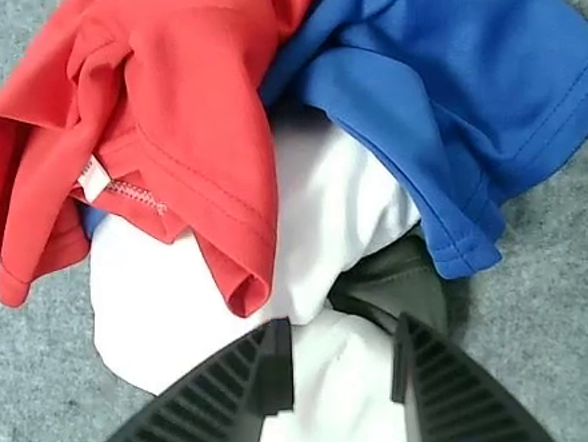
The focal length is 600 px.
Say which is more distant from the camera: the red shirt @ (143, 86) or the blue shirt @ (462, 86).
blue shirt
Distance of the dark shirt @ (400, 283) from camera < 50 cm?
Yes.
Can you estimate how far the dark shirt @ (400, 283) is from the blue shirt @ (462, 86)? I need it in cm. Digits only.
8.6
